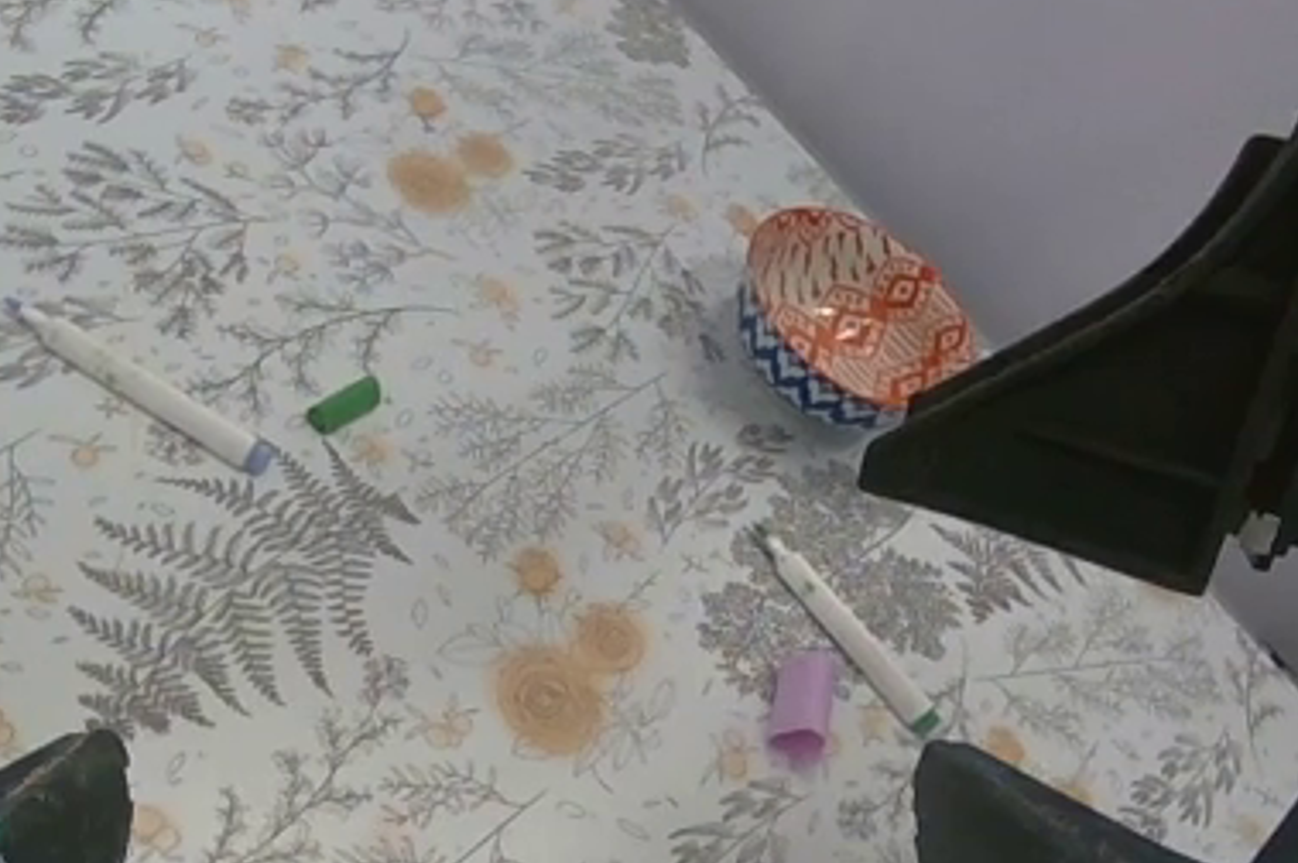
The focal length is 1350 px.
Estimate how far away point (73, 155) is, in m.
0.547
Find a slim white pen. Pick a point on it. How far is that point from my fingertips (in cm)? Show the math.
Where the fingertips would meet: at (519, 770), depth: about 14.9 cm
Slim white pen: at (159, 398), depth: about 49.1 cm
Forward = object depth - fingertip depth = 49.1 - 14.9 = 34.2 cm
Right of the fingertips: about -13.5 cm
Down from the fingertips: about -9.5 cm
Straight-line distance = sqrt(forward^2 + right^2 + down^2) = sqrt(34.2^2 + (-13.5)^2 + (-9.5)^2) = 38.0 cm
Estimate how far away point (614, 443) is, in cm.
58.1
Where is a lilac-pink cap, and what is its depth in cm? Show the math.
Pixel: (799, 724)
Edges: (792, 761), (810, 653)
Size in pixels = sqrt((810 - 792)^2 + (761 - 653)^2) = 109 px
Real size: about 4.3 cm
Depth = focal length * real size / size in pixels = 1350 * 4.3 / 109 = 53.3 cm
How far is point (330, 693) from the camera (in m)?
0.467
